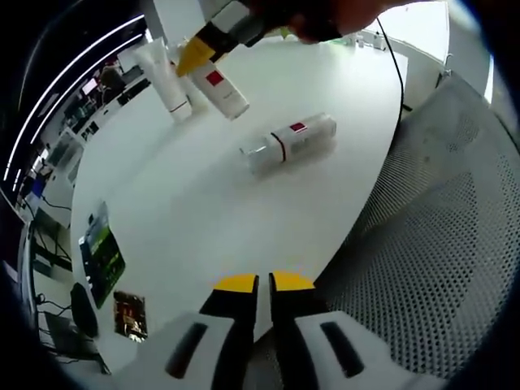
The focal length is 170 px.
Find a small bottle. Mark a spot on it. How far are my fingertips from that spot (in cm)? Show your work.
Where the fingertips would meet: pixel (259, 261), depth ≈ 12.4 cm
Small bottle: pixel (280, 146), depth ≈ 17.5 cm
Ahead = object depth − fingertip depth = 17.5 − 12.4 = 5.1 cm
Right of the fingertips ≈ 2.1 cm
Down from the fingertips ≈ -10.2 cm
Straight-line distance = √(ahead² + right² + down²) = √(5.1² + 2.1² + (-10.2)²) = 11.6 cm
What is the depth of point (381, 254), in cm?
12.1
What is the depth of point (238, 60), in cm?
51.7
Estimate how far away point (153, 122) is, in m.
0.338
